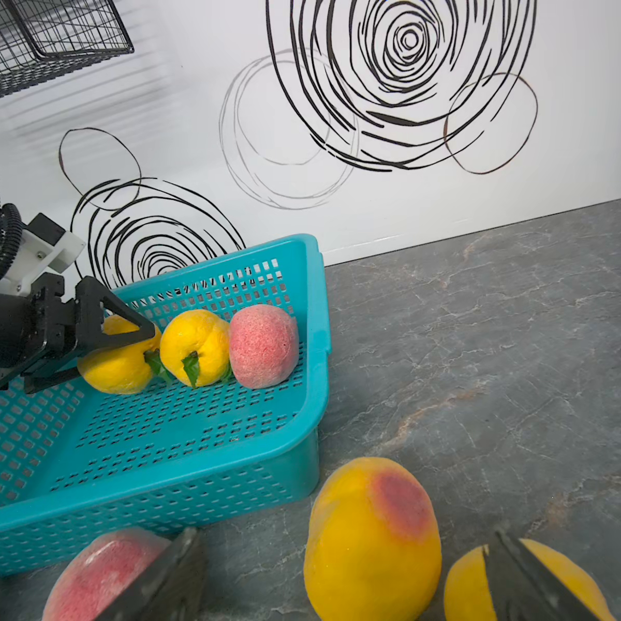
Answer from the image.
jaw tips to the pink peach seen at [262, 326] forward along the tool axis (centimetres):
22.3
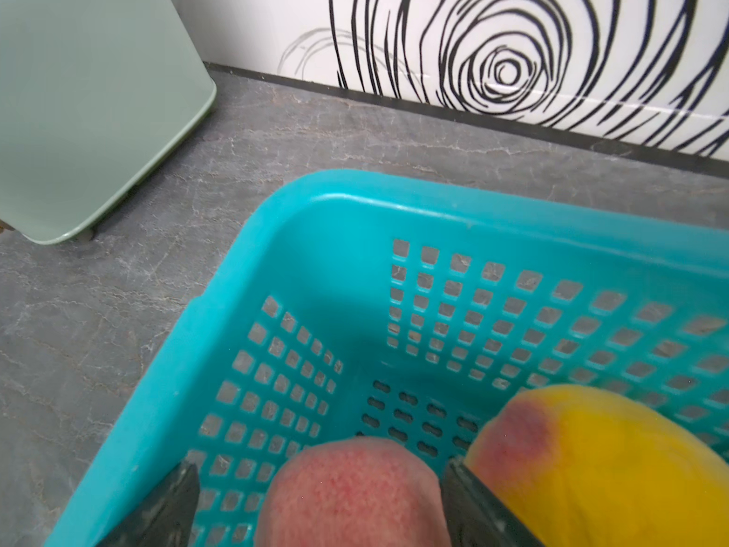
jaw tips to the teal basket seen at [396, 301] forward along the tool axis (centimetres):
5.9
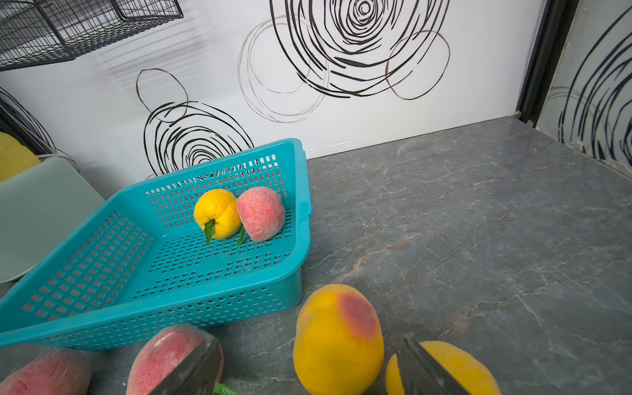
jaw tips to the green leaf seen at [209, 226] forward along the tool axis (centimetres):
23.0
